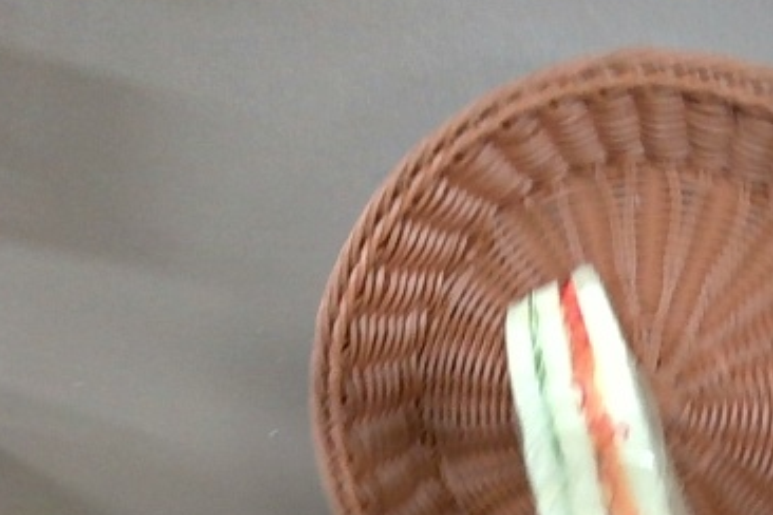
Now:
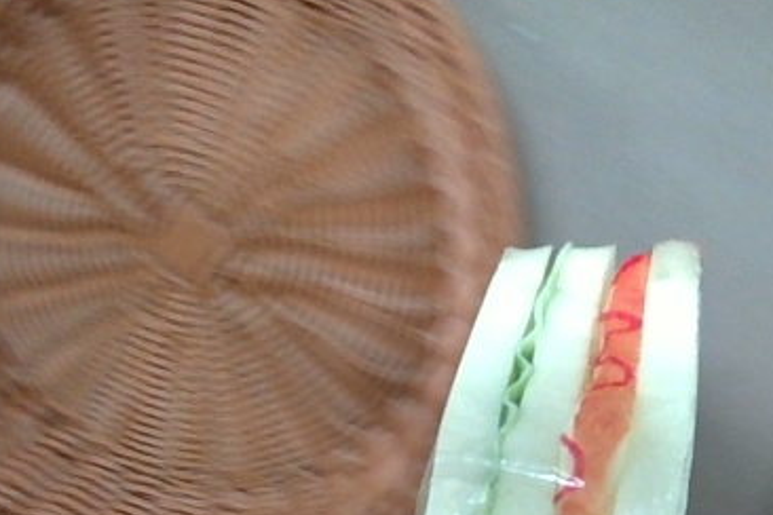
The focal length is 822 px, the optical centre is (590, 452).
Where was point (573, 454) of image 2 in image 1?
out of view
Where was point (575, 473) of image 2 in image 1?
out of view
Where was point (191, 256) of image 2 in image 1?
hidden
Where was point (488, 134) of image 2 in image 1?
out of view
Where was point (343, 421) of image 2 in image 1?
out of view
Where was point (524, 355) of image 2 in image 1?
out of view
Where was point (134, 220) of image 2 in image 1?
hidden
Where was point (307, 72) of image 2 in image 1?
[755, 243]
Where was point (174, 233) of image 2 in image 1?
hidden
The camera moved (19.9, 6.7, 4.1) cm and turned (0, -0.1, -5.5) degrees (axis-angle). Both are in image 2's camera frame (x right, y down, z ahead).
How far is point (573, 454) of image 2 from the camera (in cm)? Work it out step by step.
Match in image 1: out of view, so can't triangulate
Estimated depth ≈ 14.3 cm
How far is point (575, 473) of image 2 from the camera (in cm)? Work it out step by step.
Match in image 1: out of view, so can't triangulate
Estimated depth ≈ 14.1 cm
